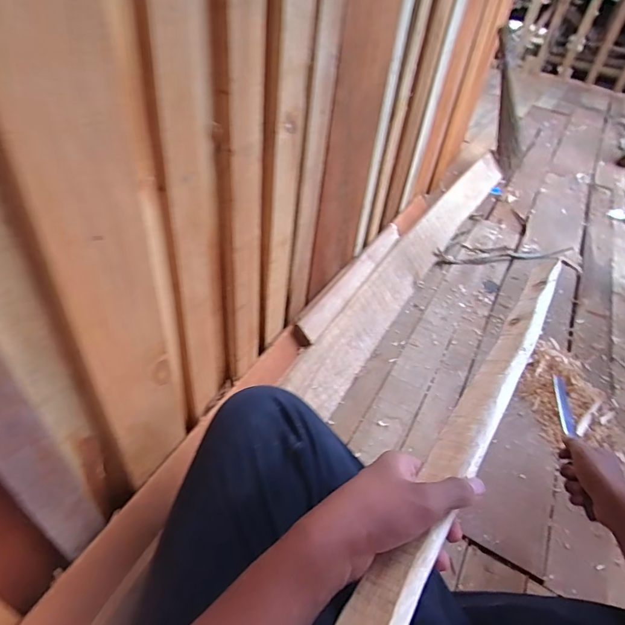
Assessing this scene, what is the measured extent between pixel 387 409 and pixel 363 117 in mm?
546

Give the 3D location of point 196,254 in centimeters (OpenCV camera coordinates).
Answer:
(-13.4, -6.7, 48.6)

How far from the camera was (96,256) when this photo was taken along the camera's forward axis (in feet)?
1.14

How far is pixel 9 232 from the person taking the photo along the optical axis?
0.30 m

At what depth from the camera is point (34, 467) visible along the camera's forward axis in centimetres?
38.8

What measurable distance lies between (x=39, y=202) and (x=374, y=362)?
0.71 m

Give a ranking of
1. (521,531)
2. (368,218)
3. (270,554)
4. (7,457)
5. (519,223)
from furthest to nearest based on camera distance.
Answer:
(519,223) → (368,218) → (521,531) → (7,457) → (270,554)

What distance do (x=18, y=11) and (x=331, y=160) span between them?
504 mm

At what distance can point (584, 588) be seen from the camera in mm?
629

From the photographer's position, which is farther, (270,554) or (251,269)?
(251,269)

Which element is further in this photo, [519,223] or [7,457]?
[519,223]

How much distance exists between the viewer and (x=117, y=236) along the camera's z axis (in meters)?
0.36

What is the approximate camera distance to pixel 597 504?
0.54 meters

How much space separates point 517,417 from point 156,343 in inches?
27.65

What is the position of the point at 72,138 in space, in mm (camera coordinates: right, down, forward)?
(-168, -122, 294)

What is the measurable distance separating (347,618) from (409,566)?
5.2 cm

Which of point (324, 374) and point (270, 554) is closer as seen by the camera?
point (270, 554)

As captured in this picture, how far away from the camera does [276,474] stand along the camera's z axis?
1.431 ft

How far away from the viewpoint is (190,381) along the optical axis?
581 millimetres

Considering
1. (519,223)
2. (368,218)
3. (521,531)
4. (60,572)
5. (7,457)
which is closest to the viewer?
(7,457)

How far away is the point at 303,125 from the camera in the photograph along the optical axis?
0.57 m

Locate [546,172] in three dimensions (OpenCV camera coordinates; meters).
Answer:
(1.087, -0.650, 1.949)

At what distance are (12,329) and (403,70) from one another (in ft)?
2.66
